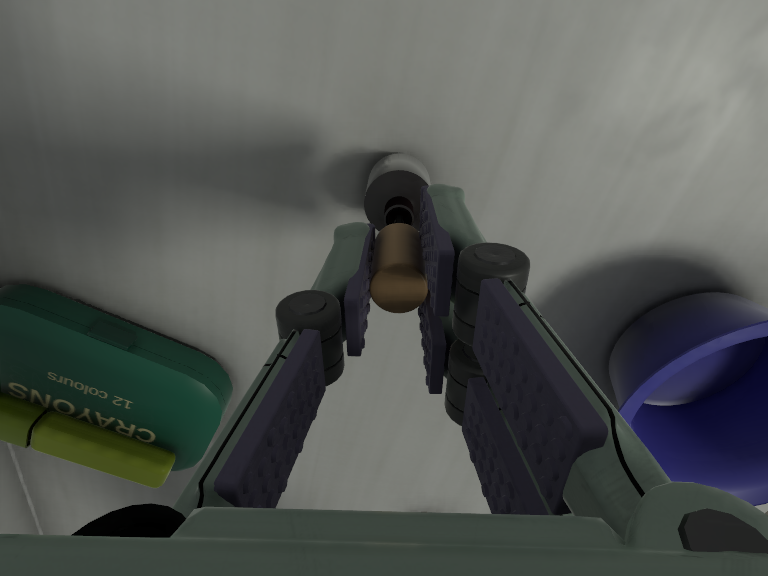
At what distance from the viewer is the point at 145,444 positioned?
26.4cm

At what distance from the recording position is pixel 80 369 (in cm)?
23.7

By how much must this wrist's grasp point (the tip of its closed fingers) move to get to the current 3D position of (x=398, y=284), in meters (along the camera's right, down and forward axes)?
(0.000, 0.004, -0.010)

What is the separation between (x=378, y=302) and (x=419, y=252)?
2.0cm

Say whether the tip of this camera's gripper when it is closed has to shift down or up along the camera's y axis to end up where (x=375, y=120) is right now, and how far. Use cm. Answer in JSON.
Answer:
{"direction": "up", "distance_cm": 7.1}

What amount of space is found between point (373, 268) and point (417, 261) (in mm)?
13

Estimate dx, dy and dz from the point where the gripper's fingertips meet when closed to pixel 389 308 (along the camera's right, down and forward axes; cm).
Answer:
(-0.2, 1.1, -0.6)

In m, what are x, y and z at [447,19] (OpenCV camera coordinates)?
(0.026, -0.109, 0.170)

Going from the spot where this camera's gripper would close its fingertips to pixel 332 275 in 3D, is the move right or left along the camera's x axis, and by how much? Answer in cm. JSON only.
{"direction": "left", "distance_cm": 1.7}

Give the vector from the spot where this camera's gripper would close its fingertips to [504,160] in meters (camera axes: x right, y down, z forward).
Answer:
(0.053, -0.055, 0.068)

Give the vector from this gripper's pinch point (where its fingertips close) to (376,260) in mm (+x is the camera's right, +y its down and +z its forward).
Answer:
(-6, -3, -5)

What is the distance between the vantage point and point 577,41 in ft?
0.567

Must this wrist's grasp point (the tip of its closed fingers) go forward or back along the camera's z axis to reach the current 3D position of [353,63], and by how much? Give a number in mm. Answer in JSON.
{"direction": "forward", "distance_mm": 49}

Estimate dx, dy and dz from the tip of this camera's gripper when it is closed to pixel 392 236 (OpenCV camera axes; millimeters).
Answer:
(-1, -11, 3)

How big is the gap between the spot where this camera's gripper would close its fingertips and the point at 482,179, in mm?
98

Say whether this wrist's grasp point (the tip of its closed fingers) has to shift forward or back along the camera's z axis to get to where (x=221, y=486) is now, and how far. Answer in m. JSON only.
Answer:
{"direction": "back", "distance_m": 0.071}

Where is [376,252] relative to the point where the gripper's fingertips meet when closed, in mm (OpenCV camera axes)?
(-6, -6, 1)

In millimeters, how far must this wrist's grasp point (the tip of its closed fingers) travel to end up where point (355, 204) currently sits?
92

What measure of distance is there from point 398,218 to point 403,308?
0.052 meters

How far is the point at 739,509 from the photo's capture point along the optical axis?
41 millimetres
